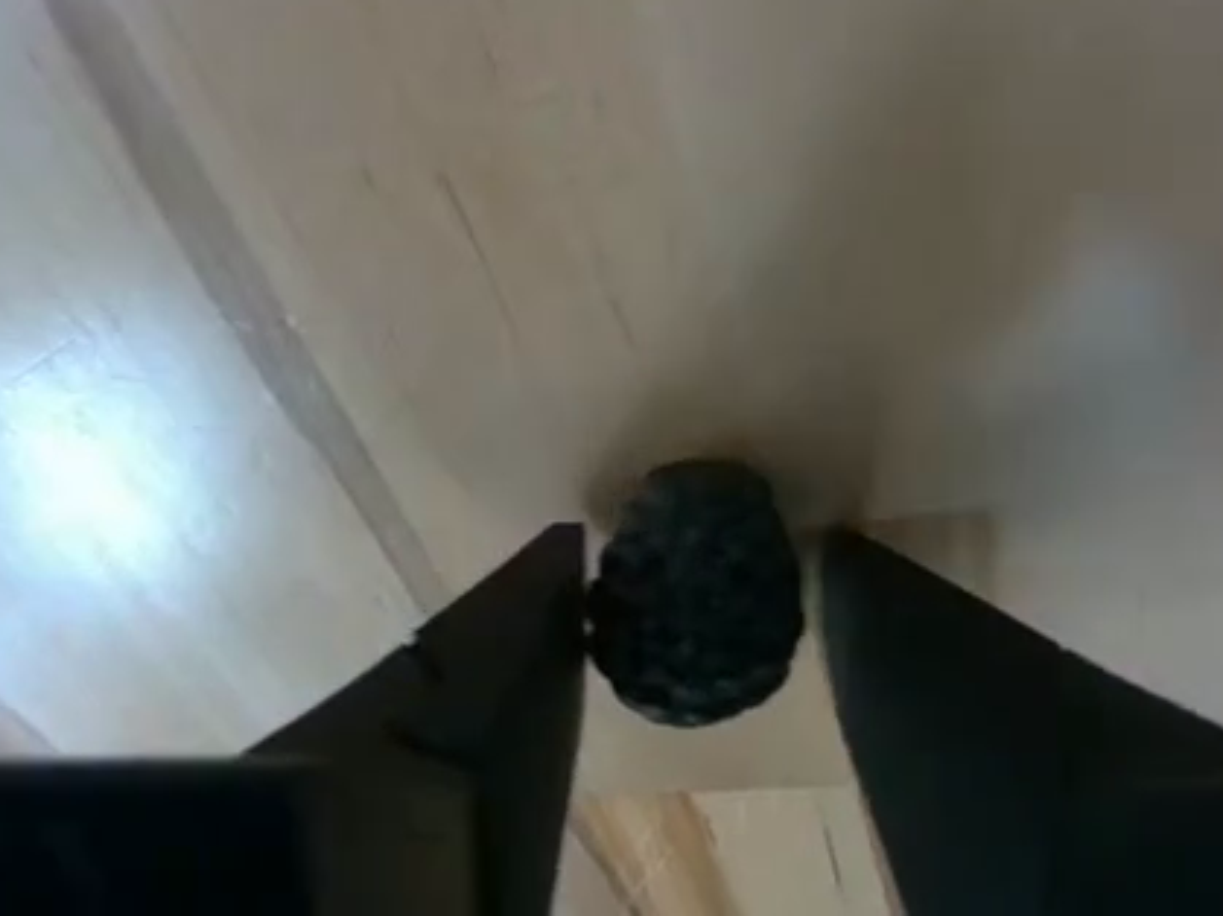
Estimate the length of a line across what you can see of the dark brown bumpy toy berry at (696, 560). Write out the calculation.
Real size ≈ 2.7 cm
Opposite edges: (696, 459), (696, 727)
Size in the image = 727 - 459 = 268 px
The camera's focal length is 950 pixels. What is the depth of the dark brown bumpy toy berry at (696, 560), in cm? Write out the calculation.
Distance = focal length * real size / size in the image = 950 * 2.7 / 268 = 9.6 cm
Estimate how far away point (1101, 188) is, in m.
0.075
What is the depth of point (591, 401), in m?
0.096
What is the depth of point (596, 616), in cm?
9.6
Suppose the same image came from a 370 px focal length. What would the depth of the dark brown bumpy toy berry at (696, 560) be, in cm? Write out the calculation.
Distance = focal length * real size / size in the image = 370 * 2.7 / 268 = 3.7 cm
